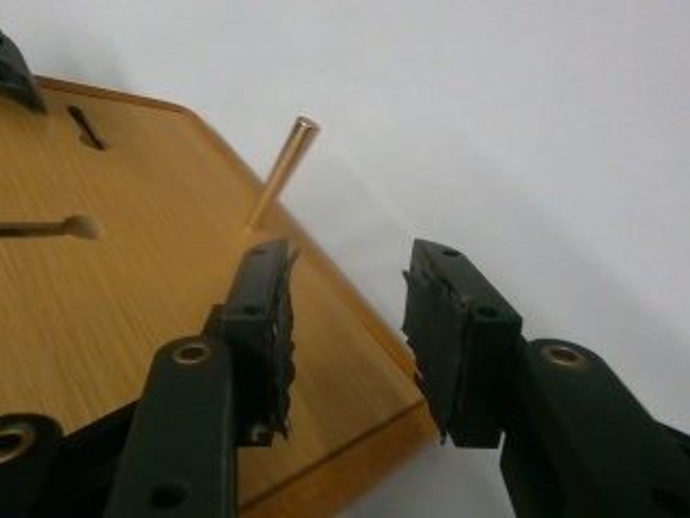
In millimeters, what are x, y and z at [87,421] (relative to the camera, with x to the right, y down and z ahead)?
(-44, 28, 76)

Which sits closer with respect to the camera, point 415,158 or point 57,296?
point 57,296

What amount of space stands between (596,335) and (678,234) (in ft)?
0.174

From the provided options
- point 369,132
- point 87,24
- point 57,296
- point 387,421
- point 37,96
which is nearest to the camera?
point 57,296

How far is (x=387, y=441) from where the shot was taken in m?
0.110

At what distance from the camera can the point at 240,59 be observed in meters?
0.244

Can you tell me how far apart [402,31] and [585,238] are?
0.462 feet

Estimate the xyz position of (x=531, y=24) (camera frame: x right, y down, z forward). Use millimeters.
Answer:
(92, -116, 241)

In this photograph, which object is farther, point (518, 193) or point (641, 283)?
point (518, 193)

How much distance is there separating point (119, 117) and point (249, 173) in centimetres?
5.4

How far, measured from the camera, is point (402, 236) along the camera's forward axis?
0.186 meters

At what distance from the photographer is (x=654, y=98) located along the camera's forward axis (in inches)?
8.34

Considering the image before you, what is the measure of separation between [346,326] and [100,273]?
0.072 metres

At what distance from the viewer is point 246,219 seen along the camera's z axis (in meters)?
0.164

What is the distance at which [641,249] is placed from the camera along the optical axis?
6.99 inches

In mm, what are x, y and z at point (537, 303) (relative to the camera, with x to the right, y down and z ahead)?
(67, 15, 169)

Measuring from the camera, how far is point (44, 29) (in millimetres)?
271

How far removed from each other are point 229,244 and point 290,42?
0.150 m

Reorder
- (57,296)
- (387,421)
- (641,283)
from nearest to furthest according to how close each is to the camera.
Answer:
(57,296) → (387,421) → (641,283)

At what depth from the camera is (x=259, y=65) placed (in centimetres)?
24.1

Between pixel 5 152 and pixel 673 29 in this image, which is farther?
pixel 673 29

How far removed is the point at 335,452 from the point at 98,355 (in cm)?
5.3

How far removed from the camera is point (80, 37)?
0.265 m
